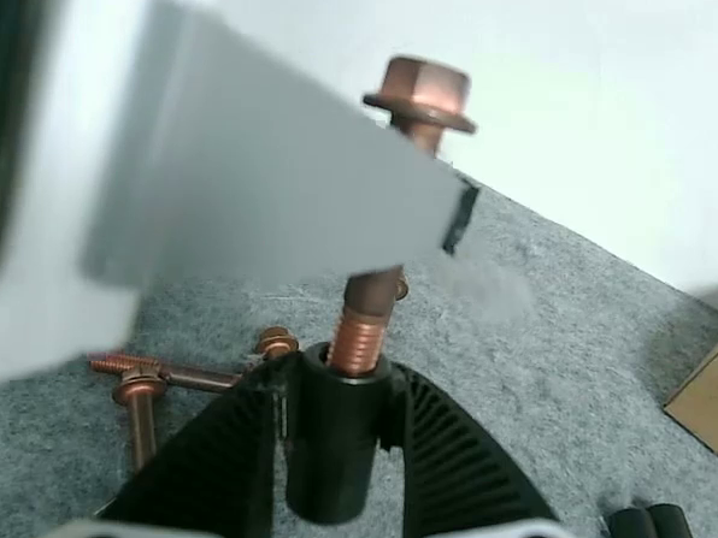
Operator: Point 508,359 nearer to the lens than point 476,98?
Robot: yes
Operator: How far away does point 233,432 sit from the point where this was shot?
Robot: about 0.095m
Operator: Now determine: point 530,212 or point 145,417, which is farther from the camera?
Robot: point 530,212
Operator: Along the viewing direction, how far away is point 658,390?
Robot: about 0.329m
